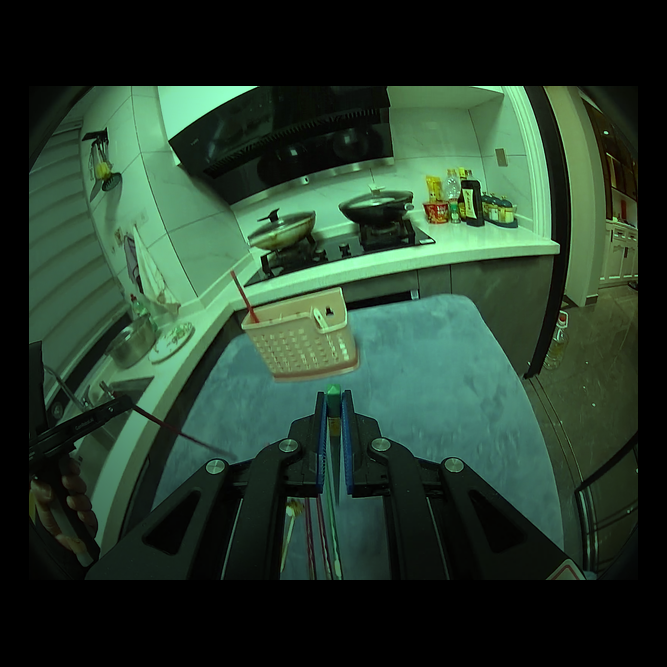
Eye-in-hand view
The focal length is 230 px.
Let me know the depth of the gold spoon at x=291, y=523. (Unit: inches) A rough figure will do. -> 10
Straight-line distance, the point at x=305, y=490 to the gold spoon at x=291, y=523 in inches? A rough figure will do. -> 11
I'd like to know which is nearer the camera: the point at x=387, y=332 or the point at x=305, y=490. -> point at x=305, y=490
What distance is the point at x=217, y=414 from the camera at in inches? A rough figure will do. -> 18
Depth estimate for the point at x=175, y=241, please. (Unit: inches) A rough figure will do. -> 27
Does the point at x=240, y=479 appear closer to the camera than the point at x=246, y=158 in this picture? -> yep
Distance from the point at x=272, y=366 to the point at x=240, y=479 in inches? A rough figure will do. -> 16
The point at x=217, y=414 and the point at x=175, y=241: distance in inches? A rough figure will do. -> 27
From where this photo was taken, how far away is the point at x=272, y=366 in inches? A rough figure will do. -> 18
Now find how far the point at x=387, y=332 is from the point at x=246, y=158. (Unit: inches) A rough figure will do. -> 39
